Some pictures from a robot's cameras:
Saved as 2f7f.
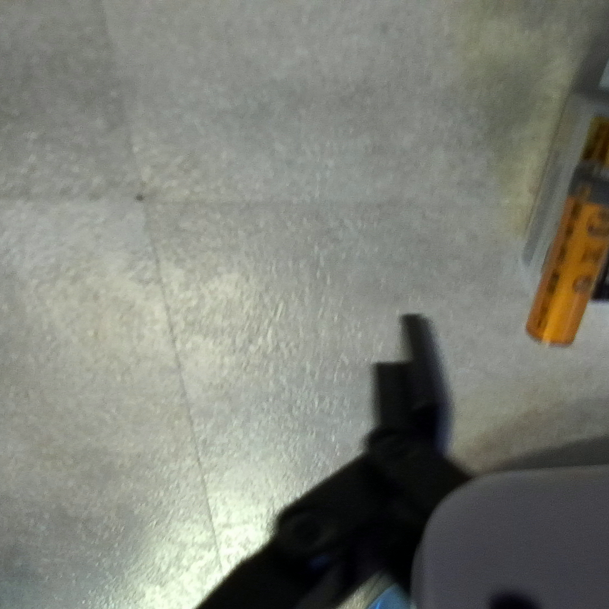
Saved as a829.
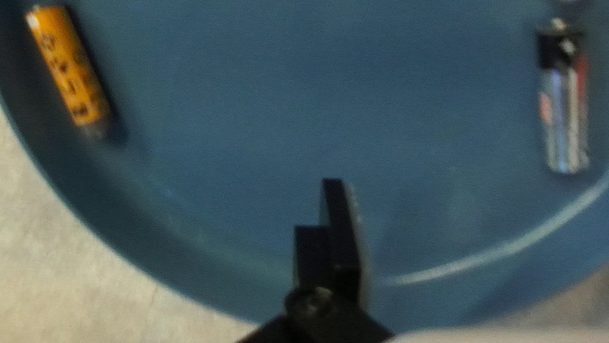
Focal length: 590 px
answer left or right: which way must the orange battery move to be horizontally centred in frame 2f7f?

left

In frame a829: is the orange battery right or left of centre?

left

